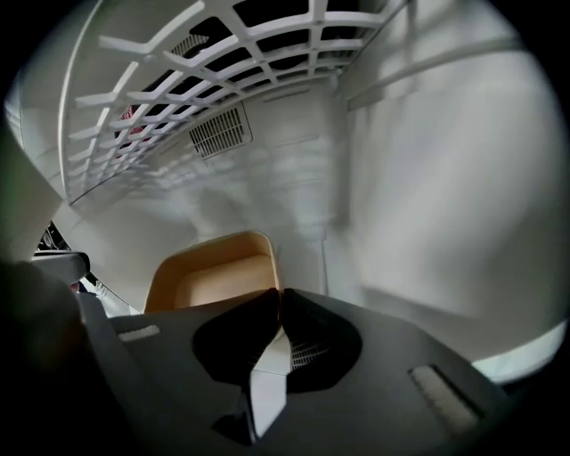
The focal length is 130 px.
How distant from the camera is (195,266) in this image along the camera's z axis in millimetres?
153

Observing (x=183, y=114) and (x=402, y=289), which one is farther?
(x=183, y=114)

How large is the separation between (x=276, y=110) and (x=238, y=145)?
0.225 feet

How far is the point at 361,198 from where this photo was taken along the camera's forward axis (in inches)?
5.40

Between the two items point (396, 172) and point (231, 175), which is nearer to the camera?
point (396, 172)

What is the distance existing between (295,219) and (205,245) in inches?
5.68

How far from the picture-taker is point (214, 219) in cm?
25.6

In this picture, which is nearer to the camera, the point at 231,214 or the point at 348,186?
the point at 348,186

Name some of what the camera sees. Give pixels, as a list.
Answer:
- tan open container (213, 272)

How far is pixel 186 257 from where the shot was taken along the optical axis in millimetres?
147

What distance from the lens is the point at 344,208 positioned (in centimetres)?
19.6

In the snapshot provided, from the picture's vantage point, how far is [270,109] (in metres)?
0.13

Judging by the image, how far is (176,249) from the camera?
24.6 cm

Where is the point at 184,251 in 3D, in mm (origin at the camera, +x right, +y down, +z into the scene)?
(-123, 34, 144)

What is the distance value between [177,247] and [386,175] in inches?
14.13

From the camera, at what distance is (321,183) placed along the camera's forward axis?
0.18 meters

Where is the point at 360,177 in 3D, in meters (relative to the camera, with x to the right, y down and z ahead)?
(0.084, -0.051, 0.130)

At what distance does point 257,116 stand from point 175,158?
0.16 m
